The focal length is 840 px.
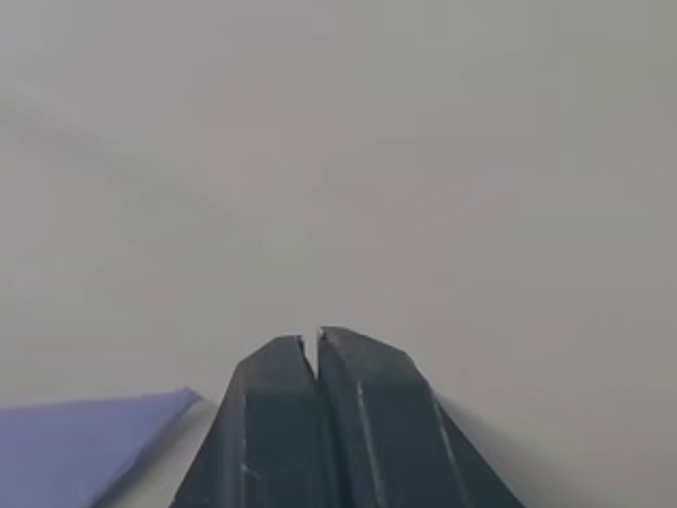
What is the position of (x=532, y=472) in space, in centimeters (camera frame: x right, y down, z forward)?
(2.1, 2.4, 9.4)

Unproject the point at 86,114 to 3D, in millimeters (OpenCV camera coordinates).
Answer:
(-46, -26, 149)

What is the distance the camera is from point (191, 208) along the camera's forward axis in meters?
0.13

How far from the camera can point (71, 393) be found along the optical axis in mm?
107

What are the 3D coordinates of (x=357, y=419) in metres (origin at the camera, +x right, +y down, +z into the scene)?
(0.002, 0.014, 0.073)

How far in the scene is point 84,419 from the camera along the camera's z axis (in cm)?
10.4

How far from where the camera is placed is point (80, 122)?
14.8 centimetres

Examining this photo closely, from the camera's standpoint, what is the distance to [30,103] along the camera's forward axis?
15.5 cm

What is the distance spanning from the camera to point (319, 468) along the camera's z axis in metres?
0.07

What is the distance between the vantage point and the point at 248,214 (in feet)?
0.41

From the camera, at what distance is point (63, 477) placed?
0.10 meters

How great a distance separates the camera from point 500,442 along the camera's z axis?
97 mm
